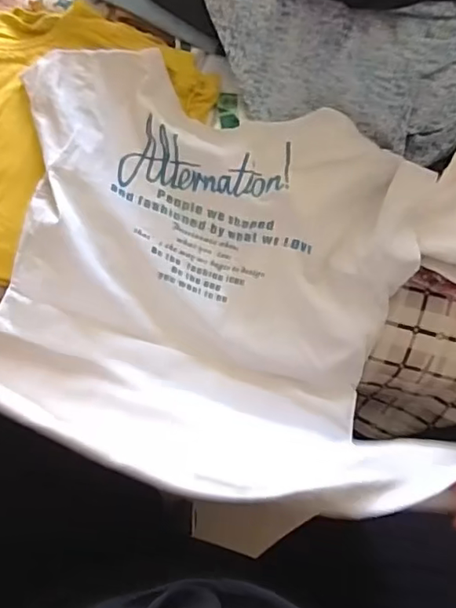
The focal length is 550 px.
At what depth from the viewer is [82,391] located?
37.2 cm

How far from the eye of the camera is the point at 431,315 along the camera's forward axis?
1.878 ft

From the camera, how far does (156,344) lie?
55.3 centimetres

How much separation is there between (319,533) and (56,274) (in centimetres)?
37.6

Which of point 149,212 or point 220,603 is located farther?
point 149,212

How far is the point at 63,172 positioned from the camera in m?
0.53

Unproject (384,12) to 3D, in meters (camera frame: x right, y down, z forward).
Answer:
(0.137, -0.259, 0.521)

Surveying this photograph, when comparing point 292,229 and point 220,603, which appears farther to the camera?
point 292,229

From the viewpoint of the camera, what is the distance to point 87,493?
1.815 ft

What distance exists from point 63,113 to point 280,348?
1.054 ft

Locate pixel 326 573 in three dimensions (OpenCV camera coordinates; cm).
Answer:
(9.8, 27.5, 55.0)

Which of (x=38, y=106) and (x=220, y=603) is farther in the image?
(x=38, y=106)

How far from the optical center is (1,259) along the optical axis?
21.41 inches

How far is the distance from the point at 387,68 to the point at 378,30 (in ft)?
0.12

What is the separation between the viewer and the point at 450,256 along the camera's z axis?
1.748 ft

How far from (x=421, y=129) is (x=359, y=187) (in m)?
0.07

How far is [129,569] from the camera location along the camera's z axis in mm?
557

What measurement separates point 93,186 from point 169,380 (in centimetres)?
20.9

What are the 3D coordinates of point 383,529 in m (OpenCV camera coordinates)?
(0.149, 0.221, 0.535)

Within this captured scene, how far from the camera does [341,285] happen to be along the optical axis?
554mm

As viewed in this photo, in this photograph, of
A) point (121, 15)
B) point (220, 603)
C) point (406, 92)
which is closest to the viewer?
point (220, 603)

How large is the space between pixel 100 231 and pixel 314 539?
0.39 meters

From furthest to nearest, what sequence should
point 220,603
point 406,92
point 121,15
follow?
point 121,15, point 406,92, point 220,603
